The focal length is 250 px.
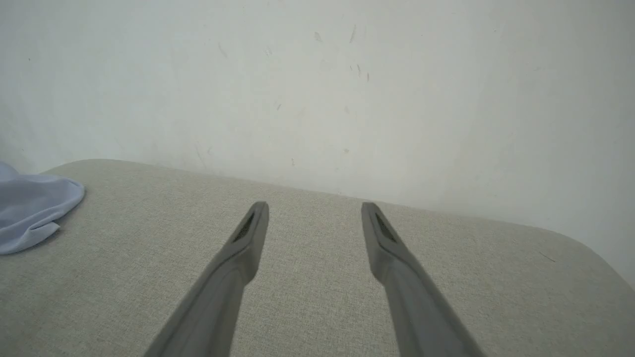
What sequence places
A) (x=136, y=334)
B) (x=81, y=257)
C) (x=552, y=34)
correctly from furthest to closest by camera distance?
(x=552, y=34)
(x=81, y=257)
(x=136, y=334)

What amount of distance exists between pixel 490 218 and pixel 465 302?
347mm

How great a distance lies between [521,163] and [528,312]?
0.314 m

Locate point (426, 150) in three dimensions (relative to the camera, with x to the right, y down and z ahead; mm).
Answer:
(224, -54, 492)

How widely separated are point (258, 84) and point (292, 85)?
0.250ft

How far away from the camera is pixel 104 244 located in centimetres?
30.3

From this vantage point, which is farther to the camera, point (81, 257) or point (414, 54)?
point (414, 54)

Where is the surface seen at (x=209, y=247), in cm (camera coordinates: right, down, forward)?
(-13.3, 8.8, 30.7)

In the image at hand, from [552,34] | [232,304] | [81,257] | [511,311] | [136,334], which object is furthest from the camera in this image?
[552,34]

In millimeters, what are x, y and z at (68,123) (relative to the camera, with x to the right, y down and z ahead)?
(-772, -168, 734)

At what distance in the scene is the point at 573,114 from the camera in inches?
15.65

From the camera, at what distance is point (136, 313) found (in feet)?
0.755

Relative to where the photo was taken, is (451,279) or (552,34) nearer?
(451,279)

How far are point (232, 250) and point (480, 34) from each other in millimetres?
487

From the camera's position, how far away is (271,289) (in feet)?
0.850

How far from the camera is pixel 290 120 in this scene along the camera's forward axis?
53.6 centimetres

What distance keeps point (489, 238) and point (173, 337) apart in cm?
43.7

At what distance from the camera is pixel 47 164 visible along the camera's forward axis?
0.869 metres

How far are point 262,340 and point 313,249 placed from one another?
123mm

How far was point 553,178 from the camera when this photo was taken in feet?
1.495

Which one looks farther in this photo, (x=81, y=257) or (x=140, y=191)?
(x=140, y=191)

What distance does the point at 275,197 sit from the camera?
1.419 ft

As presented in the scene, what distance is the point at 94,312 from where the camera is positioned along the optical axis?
0.228 m
